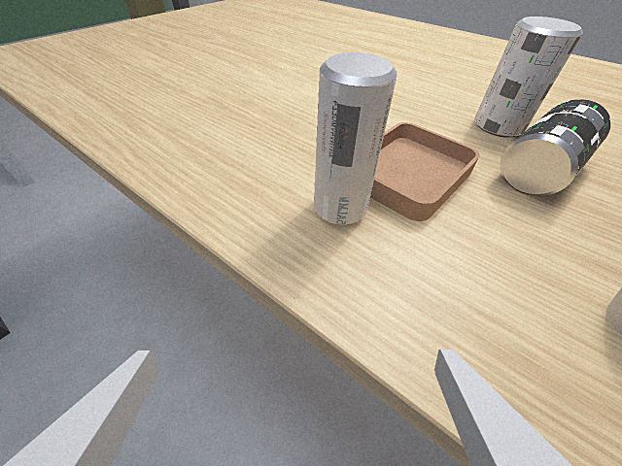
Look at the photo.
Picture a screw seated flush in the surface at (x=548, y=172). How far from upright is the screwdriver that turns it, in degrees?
90 deg.
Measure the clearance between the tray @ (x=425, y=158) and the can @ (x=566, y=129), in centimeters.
2 cm.
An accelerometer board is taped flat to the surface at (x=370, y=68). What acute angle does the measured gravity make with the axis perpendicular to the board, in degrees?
0 deg.
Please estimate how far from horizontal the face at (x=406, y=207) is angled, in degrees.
90 deg.
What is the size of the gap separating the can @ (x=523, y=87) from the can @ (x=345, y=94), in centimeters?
23 cm.
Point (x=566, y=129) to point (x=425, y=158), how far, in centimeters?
13 cm.
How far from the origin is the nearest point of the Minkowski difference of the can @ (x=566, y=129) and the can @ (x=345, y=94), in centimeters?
15 cm.
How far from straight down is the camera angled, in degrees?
42 deg.
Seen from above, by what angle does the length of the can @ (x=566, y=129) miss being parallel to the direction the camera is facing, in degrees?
45 deg.
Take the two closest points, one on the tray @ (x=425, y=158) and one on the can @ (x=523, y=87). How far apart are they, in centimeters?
9 cm.
